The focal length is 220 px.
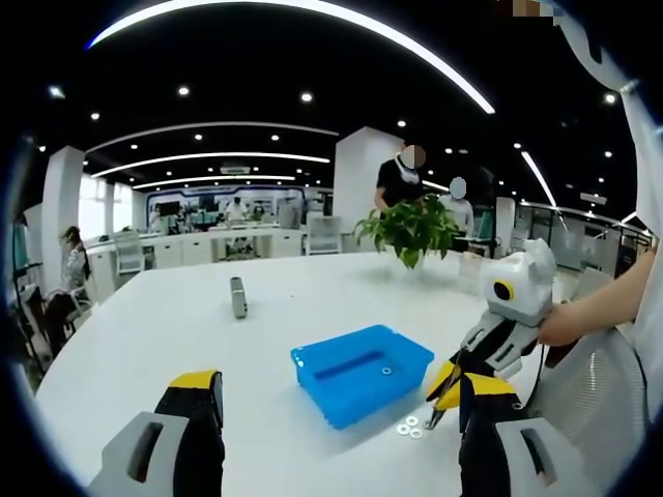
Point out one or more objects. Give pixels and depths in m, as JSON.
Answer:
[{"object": "potted plant", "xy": [409, 229], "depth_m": 0.685}, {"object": "washers", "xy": [409, 427], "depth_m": 0.204}]

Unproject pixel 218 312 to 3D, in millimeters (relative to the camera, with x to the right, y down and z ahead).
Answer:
(-311, 104, 472)

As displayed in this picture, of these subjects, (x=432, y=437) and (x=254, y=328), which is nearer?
(x=432, y=437)

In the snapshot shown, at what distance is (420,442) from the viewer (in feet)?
0.584

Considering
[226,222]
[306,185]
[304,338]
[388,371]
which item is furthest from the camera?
[306,185]

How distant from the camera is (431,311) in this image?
0.543 m

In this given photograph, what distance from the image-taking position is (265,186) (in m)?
4.837

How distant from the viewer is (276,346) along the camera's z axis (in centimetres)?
36.7

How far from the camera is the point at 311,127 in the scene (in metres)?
3.267

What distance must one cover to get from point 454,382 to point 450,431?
0.077m

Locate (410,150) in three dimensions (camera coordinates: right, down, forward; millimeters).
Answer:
(501, -893, 1402)

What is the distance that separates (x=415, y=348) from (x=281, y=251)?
2.626m

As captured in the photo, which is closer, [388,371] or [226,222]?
[388,371]

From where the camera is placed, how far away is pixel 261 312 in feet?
1.629

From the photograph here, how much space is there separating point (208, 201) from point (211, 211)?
0.959 feet

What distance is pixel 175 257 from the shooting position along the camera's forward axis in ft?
6.504

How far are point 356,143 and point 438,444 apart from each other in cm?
370.8

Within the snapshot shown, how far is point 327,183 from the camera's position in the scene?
515.1 cm
